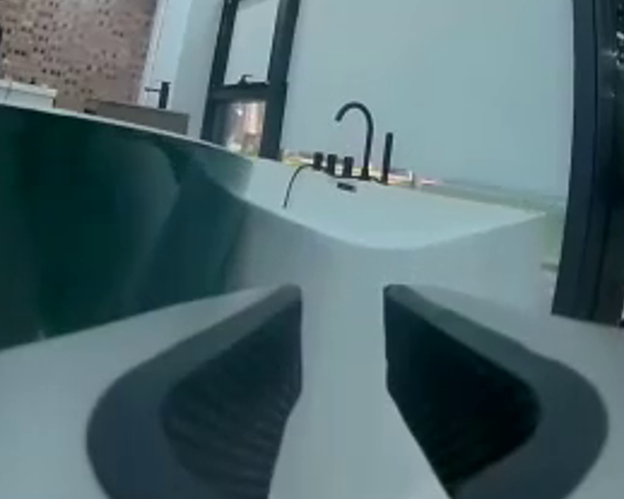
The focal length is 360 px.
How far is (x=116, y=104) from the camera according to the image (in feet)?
5.665

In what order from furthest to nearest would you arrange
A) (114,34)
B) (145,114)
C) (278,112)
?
(114,34) → (278,112) → (145,114)

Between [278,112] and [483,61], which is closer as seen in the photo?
[483,61]

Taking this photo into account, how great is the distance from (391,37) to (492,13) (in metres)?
0.532

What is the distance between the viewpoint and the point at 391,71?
1540 mm

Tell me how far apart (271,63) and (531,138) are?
1697mm

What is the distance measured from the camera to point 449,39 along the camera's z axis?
50.57 inches

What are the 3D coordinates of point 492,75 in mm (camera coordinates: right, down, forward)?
(698, -621, 1177)

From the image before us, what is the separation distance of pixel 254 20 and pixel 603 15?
8.269 ft

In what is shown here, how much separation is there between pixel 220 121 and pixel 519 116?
2.523 metres

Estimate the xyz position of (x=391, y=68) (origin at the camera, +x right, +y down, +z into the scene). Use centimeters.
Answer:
(37.4, -83.1, 153.9)

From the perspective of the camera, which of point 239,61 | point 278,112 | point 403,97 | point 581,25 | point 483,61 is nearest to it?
point 581,25

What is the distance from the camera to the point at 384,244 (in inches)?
22.47

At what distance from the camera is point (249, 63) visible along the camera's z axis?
101.02 inches

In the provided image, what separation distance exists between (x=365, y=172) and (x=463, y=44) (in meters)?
0.686

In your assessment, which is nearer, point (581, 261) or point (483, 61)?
point (581, 261)

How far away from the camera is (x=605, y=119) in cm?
86.3

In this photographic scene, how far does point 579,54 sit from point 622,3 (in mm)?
232

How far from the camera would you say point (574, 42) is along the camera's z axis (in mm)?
854

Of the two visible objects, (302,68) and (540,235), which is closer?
(540,235)

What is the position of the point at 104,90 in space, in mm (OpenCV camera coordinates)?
(-2548, -1700, 3835)

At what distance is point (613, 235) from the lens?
96.1 centimetres

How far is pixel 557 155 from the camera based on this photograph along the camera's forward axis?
1062 millimetres
